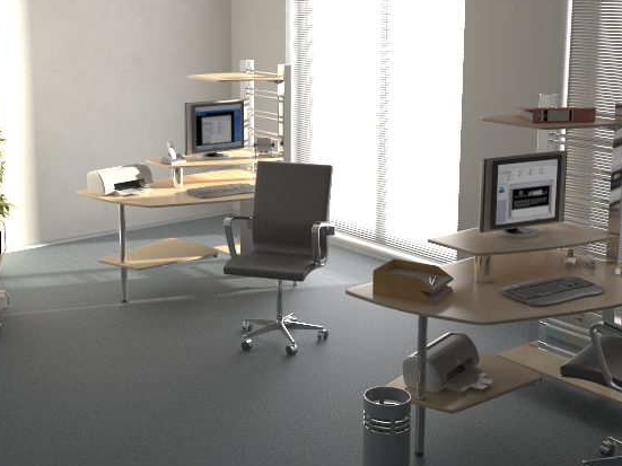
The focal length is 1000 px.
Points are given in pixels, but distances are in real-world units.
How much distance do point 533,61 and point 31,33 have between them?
12.8 feet

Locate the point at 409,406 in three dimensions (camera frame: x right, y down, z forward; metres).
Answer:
(0.43, 0.76, 4.46)

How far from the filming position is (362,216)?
8097 mm

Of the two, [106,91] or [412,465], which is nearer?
[412,465]

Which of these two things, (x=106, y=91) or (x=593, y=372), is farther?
(x=106, y=91)

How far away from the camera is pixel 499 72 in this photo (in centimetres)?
670

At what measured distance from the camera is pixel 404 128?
7740 millimetres

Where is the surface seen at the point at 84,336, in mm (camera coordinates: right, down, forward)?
(-1404, 640, 6202)

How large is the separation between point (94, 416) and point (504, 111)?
3377mm

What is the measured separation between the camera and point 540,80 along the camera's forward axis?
21.2ft

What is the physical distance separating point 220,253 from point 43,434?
3.30 m

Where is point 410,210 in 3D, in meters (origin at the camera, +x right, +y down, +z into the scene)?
(0.76, -0.18, 7.68)

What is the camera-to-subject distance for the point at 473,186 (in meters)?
7.05

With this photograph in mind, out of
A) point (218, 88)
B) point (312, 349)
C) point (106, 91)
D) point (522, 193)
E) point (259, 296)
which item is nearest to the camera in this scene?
point (522, 193)

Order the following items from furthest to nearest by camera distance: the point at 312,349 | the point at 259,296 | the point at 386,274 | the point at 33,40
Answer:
the point at 33,40 → the point at 259,296 → the point at 312,349 → the point at 386,274

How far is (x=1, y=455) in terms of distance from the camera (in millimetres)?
4696

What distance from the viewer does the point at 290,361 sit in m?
5.85

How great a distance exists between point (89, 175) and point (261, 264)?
1.63 metres

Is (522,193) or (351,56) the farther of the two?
(351,56)

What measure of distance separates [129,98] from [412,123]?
2.54 m

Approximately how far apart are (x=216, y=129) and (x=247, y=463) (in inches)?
122

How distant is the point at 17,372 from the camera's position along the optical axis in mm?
5641

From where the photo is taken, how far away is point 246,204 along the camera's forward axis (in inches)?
288
